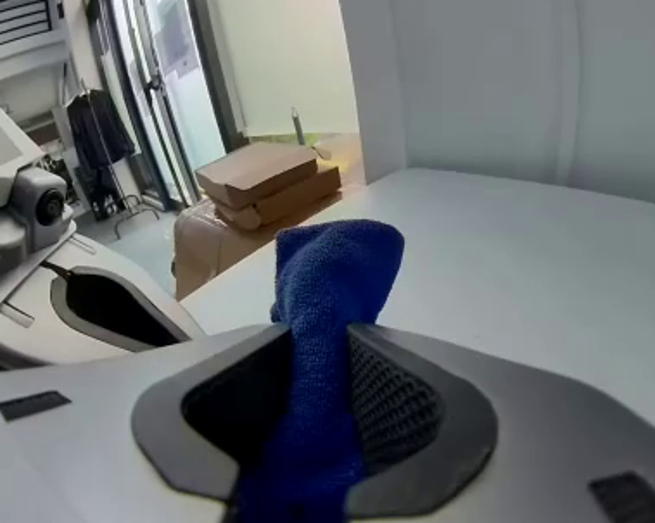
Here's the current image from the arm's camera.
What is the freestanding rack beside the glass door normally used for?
Hanging clothes

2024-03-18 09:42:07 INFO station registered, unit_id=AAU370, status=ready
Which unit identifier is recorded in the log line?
AAU370

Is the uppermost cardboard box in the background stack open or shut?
Shut

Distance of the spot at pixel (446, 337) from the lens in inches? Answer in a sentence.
The spot at pixel (446, 337) appears at a camera distance of 7.1 inches.

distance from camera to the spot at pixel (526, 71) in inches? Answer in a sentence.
The range from the camera to the spot at pixel (526, 71) is 10.2 inches.

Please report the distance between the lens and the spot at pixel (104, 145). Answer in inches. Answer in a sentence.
The range from the camera to the spot at pixel (104, 145) is 71.6 inches.

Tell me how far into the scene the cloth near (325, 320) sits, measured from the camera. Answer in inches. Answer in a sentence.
From where the picture was taken, the cloth near (325, 320) is about 4.3 inches away.

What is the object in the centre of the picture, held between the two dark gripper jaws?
It is a blue cloth.

